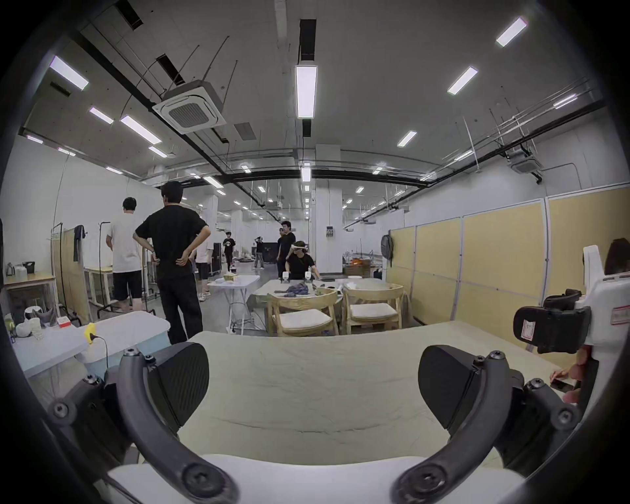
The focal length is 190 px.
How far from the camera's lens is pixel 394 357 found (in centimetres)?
83.8

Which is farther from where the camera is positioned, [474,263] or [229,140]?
[229,140]

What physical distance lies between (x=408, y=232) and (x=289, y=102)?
485.7 cm

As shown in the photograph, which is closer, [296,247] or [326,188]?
[296,247]

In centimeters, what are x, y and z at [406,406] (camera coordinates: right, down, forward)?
(33.9, 57.1, 48.3)

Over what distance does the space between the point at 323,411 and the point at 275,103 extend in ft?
20.717

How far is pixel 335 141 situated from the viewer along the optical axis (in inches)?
258.23

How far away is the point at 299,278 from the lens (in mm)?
3512

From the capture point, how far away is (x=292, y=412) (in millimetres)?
504

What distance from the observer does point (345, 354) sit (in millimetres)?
925

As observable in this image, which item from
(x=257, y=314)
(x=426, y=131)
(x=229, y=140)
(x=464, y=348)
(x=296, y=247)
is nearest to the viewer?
(x=464, y=348)

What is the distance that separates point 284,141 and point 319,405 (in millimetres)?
7738

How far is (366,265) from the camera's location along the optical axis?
6900mm

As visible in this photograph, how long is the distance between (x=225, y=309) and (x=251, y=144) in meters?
6.464

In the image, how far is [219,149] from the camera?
6444mm

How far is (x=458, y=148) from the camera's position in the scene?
525.1 cm

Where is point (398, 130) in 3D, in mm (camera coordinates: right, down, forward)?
(2959, -4363, 5303)

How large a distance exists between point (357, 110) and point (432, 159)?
180.27 inches

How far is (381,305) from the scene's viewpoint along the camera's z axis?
1.877 m

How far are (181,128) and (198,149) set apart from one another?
165.6 centimetres

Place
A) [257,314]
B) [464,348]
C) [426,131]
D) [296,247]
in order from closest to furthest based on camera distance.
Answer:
[464,348]
[257,314]
[296,247]
[426,131]

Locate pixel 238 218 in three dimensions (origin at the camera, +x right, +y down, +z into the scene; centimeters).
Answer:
(-332.2, -152.3, 759.7)

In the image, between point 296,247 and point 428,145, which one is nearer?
point 296,247
